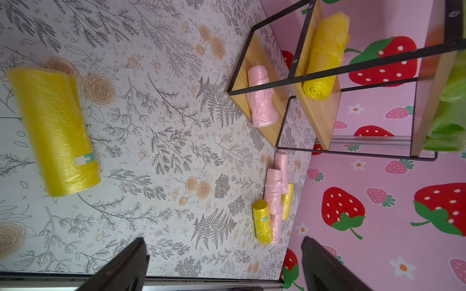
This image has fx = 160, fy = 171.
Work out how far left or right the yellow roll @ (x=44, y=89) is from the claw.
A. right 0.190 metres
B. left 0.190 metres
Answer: B
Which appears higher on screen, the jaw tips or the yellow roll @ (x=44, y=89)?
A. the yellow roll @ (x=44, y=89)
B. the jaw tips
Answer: A
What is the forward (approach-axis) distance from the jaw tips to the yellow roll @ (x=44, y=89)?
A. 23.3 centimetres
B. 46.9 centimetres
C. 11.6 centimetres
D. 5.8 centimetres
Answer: C
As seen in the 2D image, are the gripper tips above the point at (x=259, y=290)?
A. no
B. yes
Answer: B
